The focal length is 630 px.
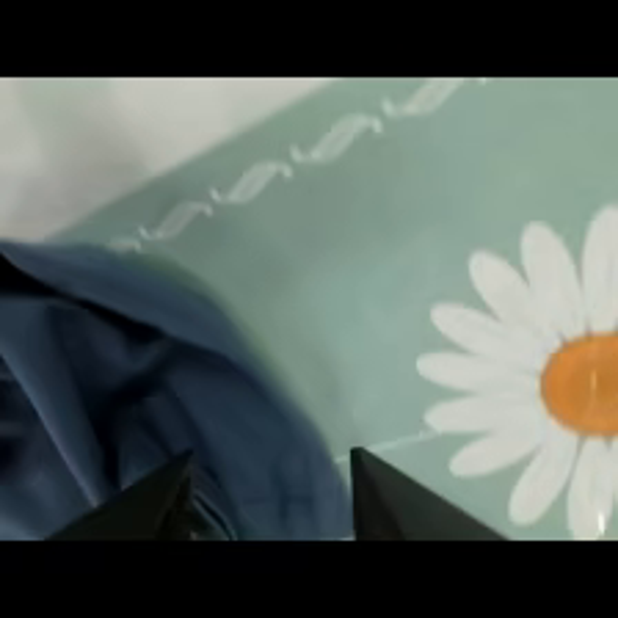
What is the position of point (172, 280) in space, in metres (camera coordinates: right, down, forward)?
(-0.041, -0.027, 0.272)

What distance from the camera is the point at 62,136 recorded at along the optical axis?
27.2cm

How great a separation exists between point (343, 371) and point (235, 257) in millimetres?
64

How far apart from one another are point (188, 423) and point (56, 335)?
0.241ft

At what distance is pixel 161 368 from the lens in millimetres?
286

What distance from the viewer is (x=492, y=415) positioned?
243 mm

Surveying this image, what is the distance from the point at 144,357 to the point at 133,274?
0.038 metres

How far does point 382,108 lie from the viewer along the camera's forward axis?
0.740ft

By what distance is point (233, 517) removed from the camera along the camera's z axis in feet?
0.972

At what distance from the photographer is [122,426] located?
30.3 cm

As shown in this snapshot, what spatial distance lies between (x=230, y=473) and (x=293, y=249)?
108 mm

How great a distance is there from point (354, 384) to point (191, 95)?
0.132 metres

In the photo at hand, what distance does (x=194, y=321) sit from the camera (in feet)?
0.896

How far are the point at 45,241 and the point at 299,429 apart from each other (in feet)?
0.470

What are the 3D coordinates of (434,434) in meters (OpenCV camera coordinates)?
(0.066, 0.036, 0.253)

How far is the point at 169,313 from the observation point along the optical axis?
27.5 centimetres

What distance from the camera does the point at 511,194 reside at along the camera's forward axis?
0.716 ft

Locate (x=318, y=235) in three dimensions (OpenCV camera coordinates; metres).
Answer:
(0.020, -0.042, 0.246)
